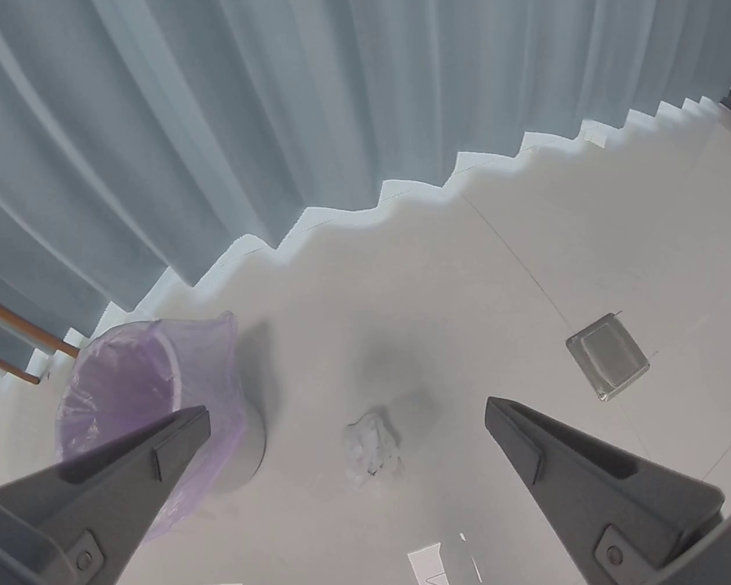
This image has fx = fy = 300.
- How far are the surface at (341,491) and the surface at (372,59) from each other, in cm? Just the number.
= 63.0
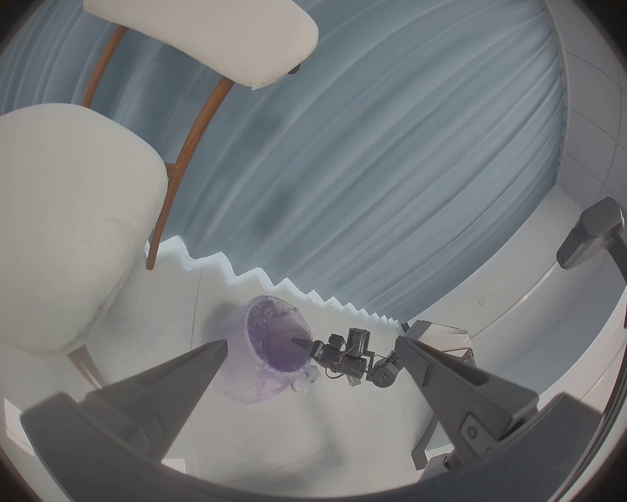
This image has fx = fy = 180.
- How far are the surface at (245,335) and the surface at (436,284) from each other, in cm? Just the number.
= 165.3
